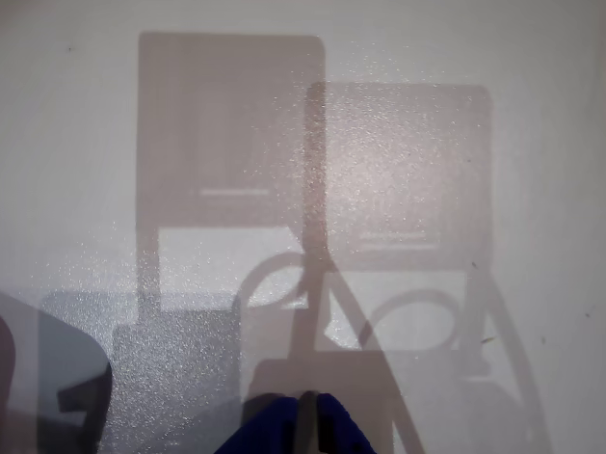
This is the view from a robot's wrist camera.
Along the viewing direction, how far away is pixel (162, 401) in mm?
roughly 75 millimetres
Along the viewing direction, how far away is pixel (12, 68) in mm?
roughly 75 millimetres
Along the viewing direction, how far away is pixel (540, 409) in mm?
roughly 81 millimetres
